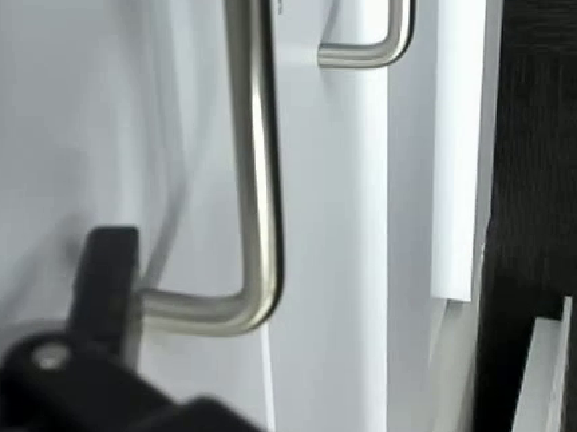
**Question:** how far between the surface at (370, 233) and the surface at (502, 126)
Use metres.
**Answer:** 0.593 meters

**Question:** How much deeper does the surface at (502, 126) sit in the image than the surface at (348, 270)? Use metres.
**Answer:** 0.580 meters

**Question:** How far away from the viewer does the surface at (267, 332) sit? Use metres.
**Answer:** 0.289 meters

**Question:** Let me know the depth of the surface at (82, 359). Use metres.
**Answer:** 0.114 meters

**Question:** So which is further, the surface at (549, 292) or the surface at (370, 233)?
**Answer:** the surface at (549, 292)

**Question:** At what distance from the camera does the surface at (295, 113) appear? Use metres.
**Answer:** 0.300 meters

